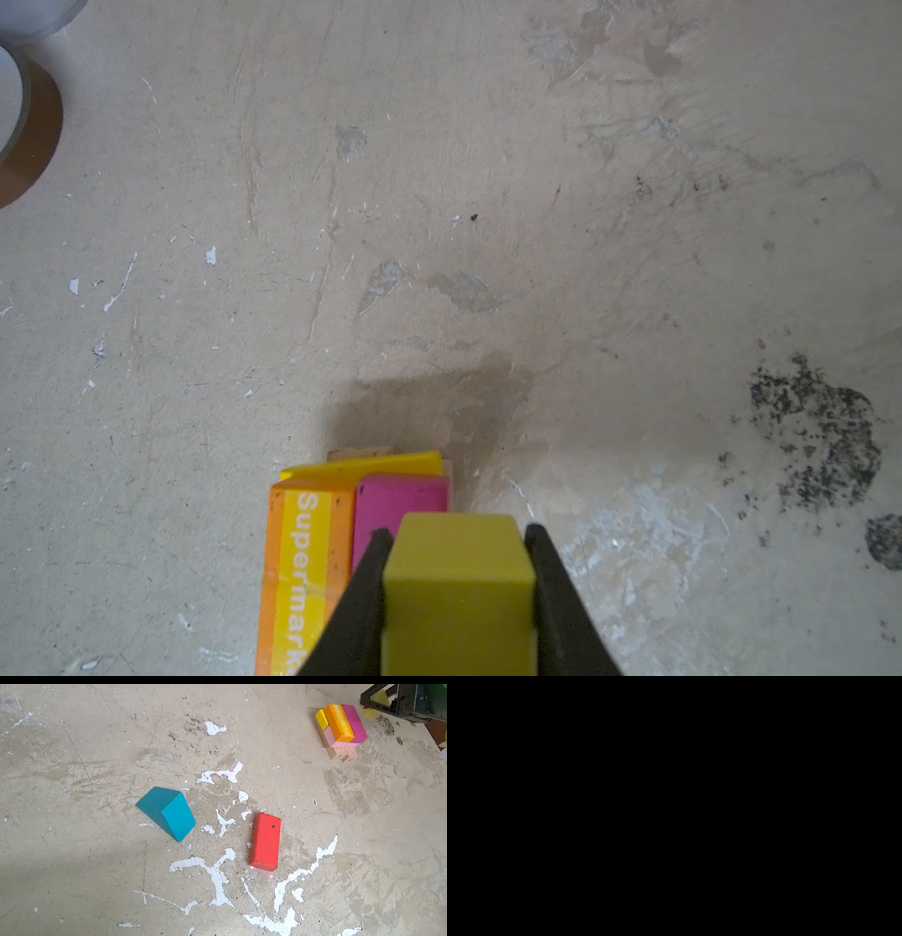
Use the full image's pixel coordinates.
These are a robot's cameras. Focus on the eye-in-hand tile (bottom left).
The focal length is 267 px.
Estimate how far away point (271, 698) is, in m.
0.432
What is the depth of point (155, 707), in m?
0.331
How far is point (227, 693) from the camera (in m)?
0.393
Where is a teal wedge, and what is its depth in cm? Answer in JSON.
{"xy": [168, 812], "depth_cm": 25.9}
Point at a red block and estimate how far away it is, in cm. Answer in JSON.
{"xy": [265, 840], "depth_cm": 30.5}
